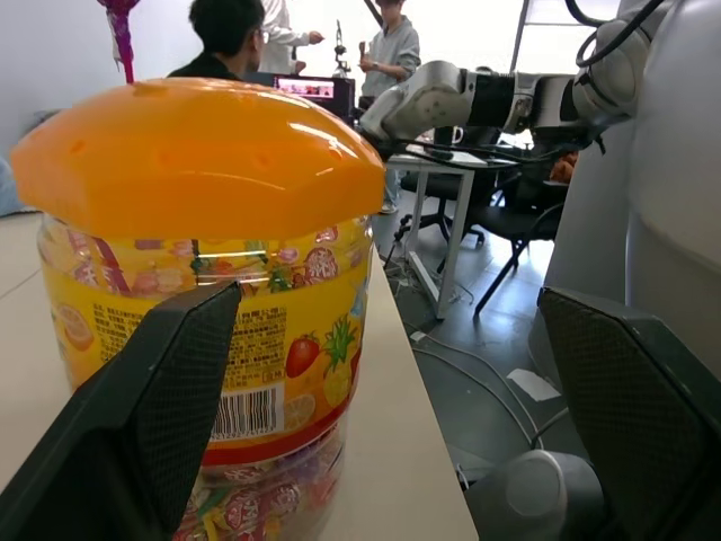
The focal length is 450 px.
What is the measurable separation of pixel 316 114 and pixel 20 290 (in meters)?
0.430

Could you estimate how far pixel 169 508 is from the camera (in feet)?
0.217

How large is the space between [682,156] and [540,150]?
0.659 ft

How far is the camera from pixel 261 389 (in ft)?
0.507

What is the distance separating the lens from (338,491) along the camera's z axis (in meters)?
0.255

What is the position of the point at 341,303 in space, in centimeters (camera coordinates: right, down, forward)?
(-0.7, 1.2, 16.6)

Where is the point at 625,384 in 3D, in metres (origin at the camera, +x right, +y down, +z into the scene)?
(0.042, 0.018, 0.070)

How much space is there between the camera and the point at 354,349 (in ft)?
0.617

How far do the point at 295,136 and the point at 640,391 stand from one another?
0.114 m

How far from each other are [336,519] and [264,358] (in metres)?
0.139

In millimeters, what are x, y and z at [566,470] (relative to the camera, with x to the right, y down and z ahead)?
(191, 184, 408)

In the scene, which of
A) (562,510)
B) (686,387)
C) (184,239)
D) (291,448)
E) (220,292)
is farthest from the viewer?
(562,510)

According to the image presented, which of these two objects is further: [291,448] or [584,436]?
[291,448]

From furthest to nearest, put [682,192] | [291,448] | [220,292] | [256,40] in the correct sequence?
[256,40] → [682,192] → [291,448] → [220,292]

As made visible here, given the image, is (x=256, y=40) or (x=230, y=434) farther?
(x=256, y=40)

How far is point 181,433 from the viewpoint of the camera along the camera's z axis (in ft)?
0.227

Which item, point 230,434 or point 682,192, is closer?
point 230,434

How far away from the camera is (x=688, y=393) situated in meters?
0.060

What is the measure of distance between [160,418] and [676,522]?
0.244 feet

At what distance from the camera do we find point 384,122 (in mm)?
475

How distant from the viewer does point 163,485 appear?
6.4 centimetres

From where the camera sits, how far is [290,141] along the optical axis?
0.452ft

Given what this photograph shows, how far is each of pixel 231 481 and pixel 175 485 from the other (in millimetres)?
119
